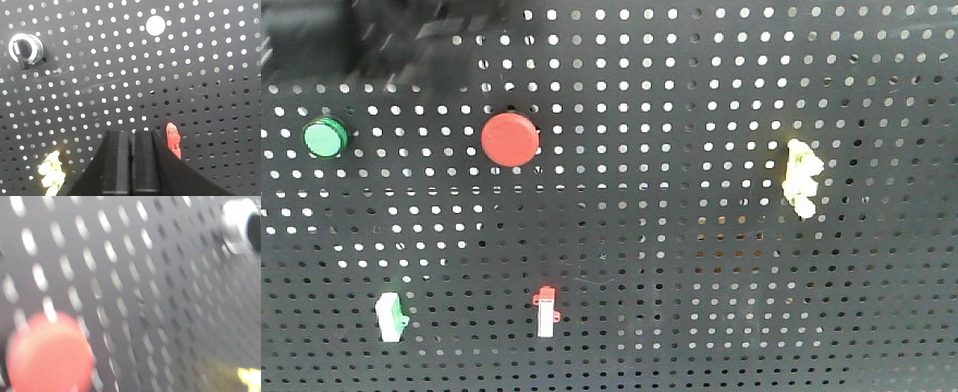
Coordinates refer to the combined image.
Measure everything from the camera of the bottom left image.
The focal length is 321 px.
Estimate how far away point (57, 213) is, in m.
0.15
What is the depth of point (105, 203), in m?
0.17
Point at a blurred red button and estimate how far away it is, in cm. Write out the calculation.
Location: (48, 363)
Edge pixels: (14, 391), (84, 334)
Apparent size = √((84 - 14)² + (391 - 334)²) = 90 px
Actual size ≈ 4.1 cm
Depth = focal length · actual size / apparent size = 321 · 4.1 / 90 = 14.6 cm
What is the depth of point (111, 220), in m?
0.18
